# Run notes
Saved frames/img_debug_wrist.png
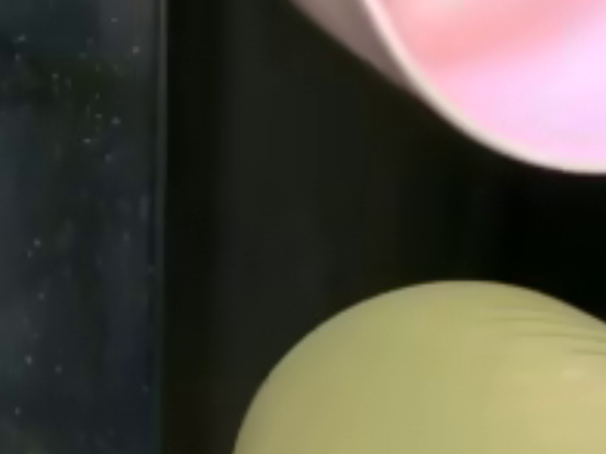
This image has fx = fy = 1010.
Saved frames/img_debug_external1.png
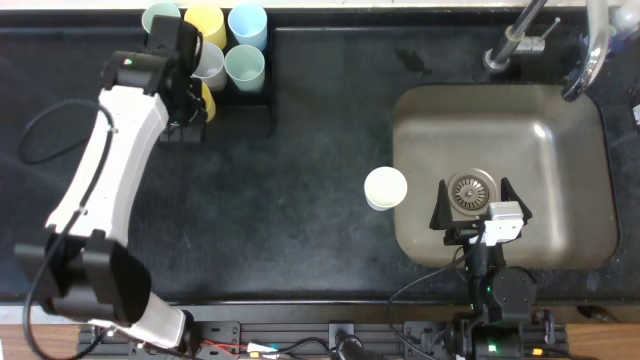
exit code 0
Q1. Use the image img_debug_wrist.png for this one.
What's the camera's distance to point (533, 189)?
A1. about 23 cm

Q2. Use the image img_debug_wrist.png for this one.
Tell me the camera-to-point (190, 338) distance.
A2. about 22 cm

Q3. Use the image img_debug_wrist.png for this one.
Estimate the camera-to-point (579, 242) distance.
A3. about 24 cm

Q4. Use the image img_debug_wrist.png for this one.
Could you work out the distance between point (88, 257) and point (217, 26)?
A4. about 5 cm

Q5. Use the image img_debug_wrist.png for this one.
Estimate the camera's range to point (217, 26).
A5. about 20 cm

